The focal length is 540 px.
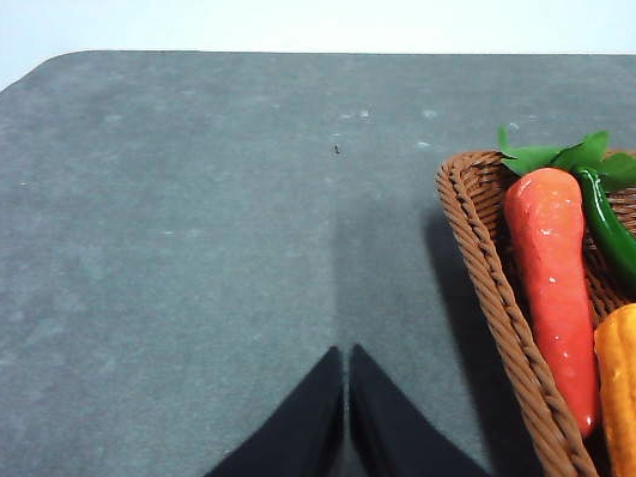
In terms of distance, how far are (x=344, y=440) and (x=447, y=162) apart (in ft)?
0.759

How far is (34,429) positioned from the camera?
0.251 metres

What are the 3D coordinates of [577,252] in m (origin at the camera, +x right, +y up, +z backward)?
(0.130, -0.007, -0.267)

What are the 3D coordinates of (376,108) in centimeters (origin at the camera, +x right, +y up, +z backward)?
(6.1, 13.5, -55.8)

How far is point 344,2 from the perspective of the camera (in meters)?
0.674

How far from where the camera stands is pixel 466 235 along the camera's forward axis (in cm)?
25.4

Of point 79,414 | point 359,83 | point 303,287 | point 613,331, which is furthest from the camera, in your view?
point 359,83

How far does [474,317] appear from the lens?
303mm

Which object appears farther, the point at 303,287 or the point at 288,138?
the point at 288,138

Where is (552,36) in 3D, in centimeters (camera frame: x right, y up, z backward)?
(31.0, 26.7, -70.1)

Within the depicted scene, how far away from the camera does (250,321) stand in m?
0.304

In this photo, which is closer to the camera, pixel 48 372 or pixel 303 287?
pixel 48 372

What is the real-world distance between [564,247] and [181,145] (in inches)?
13.35

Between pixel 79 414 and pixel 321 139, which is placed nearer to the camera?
pixel 79 414

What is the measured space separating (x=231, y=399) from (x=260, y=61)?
52.3 cm

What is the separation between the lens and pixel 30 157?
46.6 centimetres

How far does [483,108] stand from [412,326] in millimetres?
341

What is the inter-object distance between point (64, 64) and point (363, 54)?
371 mm

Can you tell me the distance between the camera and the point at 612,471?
18.8cm

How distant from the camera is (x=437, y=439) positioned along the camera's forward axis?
8.4 cm

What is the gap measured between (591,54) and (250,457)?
0.786 metres

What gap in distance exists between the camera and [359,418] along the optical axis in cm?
9.7

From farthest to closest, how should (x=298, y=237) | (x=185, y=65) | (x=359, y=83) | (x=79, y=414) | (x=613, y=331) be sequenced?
(x=185, y=65) → (x=359, y=83) → (x=298, y=237) → (x=79, y=414) → (x=613, y=331)
